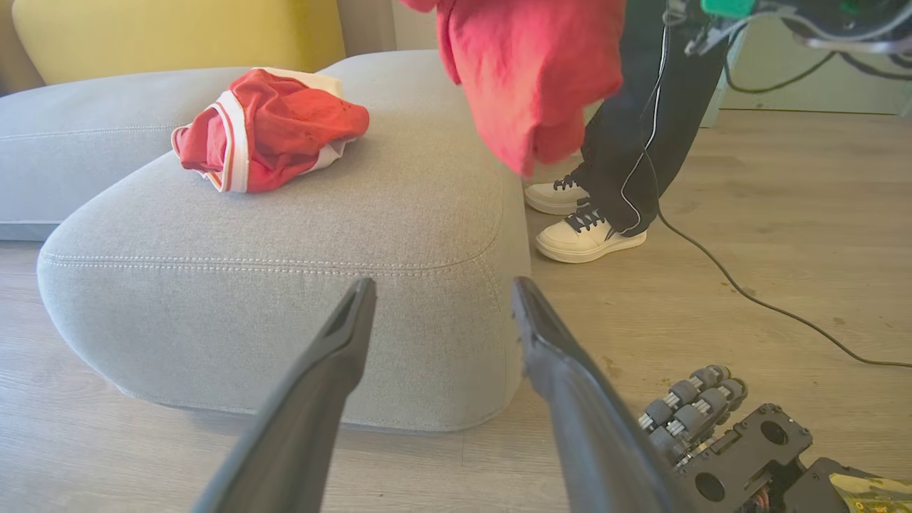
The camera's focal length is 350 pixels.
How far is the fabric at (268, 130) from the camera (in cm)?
33.5
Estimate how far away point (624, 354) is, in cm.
62.7
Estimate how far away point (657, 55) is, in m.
0.571
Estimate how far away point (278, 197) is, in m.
0.357
